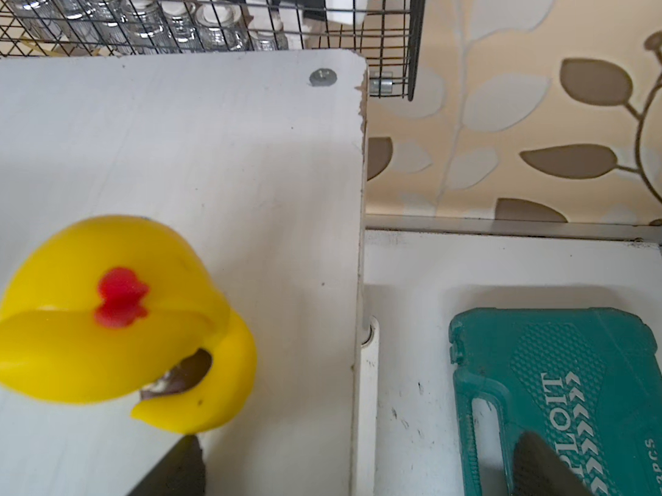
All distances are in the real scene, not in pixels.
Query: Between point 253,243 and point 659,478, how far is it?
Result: Approximately 39.0 cm.
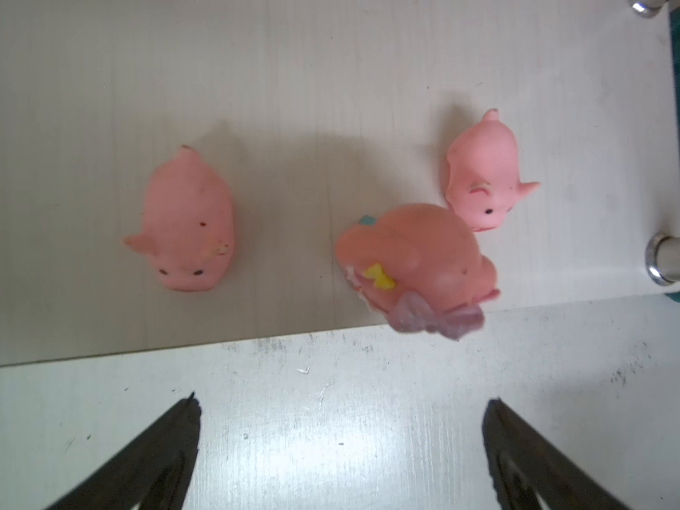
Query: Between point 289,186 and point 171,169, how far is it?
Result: Approximately 4.7 cm.
